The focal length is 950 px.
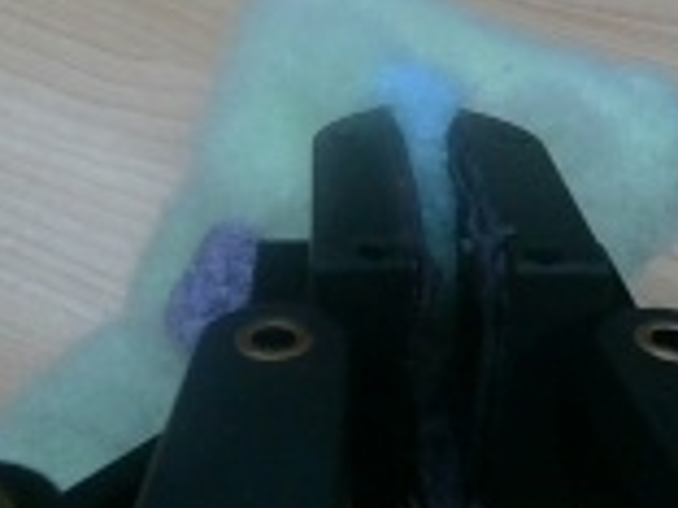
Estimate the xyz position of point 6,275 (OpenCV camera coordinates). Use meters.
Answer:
(-0.080, 0.005, 0.226)

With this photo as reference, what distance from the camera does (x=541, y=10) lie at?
0.283 metres

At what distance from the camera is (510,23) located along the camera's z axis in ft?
0.917

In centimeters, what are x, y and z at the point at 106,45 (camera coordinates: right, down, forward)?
(-6.7, -6.0, 26.8)

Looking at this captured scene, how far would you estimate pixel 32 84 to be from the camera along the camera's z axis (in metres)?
0.259

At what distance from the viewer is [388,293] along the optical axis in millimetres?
69

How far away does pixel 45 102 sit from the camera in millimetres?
256

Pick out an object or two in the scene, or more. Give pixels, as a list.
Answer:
- pale green mitten (449,97)

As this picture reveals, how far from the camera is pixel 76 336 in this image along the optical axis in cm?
21.8

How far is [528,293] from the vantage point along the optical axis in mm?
68

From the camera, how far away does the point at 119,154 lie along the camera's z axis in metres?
0.247
